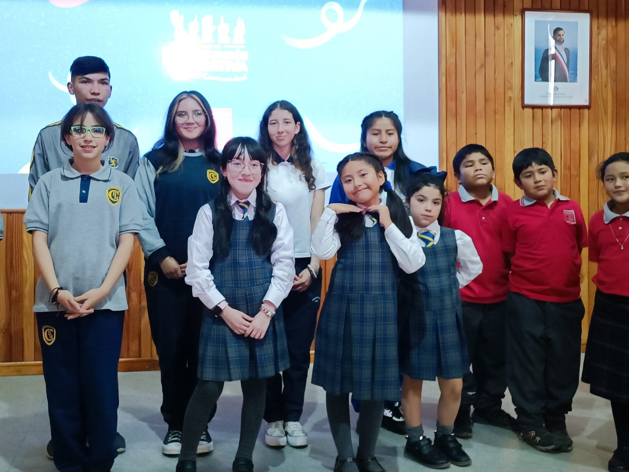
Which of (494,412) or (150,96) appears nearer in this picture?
(494,412)

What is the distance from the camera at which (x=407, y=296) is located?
2331mm

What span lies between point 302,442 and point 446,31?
2656 mm

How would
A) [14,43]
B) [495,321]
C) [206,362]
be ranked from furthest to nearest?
[14,43]
[495,321]
[206,362]

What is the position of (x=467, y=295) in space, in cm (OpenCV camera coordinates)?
(63, 24, 280)

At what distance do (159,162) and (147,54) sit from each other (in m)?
1.43

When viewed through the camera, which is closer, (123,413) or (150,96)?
(123,413)

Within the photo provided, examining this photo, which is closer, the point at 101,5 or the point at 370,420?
the point at 370,420

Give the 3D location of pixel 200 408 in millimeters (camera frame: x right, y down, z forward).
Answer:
(-368, 553, 2145)

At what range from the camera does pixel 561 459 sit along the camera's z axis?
254 centimetres

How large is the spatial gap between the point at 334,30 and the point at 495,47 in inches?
41.4

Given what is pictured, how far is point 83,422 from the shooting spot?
7.10 ft

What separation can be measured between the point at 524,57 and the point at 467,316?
2112 mm

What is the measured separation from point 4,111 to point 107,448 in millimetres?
2139

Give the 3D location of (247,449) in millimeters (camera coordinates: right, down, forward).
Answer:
(-226, 706, 2229)

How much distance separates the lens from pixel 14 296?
3577 mm

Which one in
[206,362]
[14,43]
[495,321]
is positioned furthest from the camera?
[14,43]

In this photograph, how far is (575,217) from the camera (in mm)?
2642

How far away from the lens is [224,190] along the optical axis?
7.10ft

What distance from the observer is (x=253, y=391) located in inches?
86.4

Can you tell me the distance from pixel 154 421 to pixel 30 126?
174 centimetres

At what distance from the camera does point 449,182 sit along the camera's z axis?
4023mm

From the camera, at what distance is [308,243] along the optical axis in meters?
2.55
